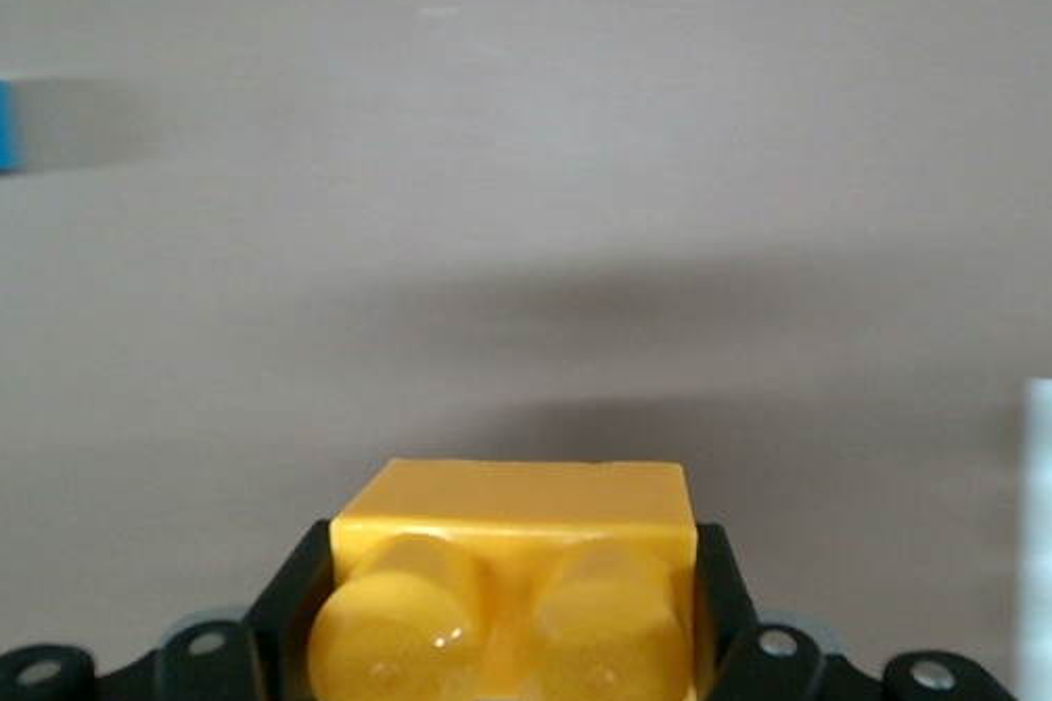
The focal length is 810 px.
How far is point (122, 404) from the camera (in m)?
0.29
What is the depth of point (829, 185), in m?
0.28
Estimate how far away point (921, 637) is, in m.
0.30
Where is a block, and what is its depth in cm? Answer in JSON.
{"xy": [505, 582], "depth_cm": 13.8}
